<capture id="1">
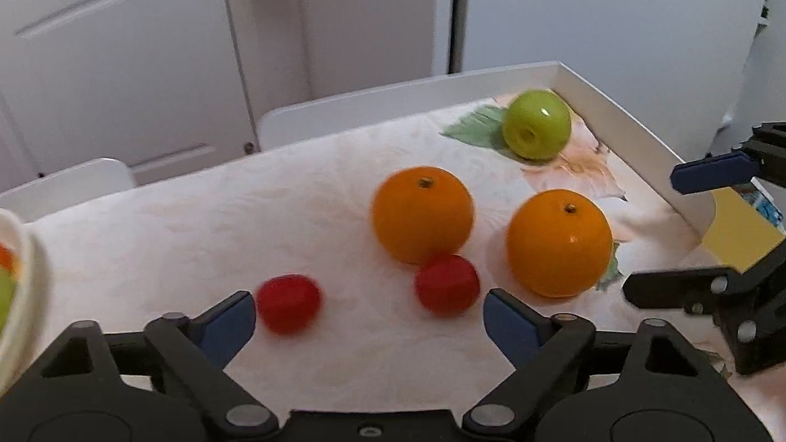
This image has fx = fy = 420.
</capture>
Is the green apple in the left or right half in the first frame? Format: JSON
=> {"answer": "right"}
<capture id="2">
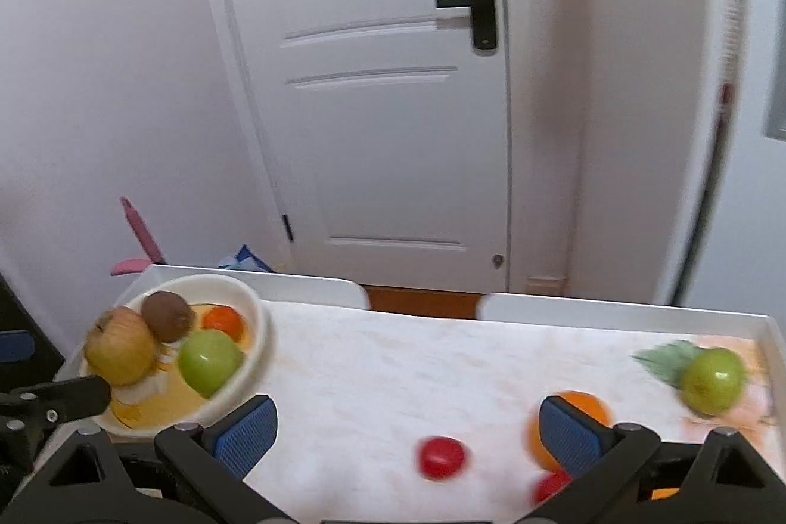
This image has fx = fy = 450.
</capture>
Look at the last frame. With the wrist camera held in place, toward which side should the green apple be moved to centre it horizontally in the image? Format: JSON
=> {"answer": "right"}
